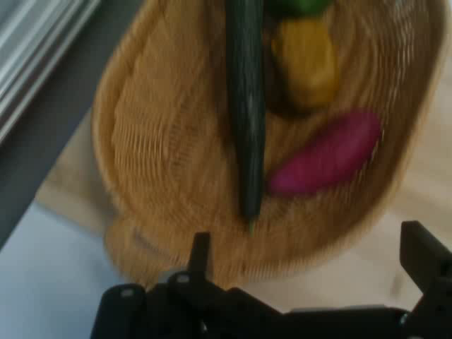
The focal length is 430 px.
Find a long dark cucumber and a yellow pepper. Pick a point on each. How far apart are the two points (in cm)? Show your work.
Long dark cucumber: pixel (244, 13), depth ≈ 37.8 cm
Yellow pepper: pixel (301, 45), depth ≈ 38.2 cm
Gap in the image plane ≈ 5.8 cm
Depth gap = 38.2 − 37.8 = 0.4 cm
Total distance = √(gap in the image plane² + depth gap²) = √(5.8² + 0.4²) = 5.8 cm
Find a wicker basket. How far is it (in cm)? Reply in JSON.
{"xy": [164, 146], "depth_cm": 41.1}
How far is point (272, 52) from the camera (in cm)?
39.5
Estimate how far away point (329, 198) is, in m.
0.38
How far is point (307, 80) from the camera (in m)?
0.37
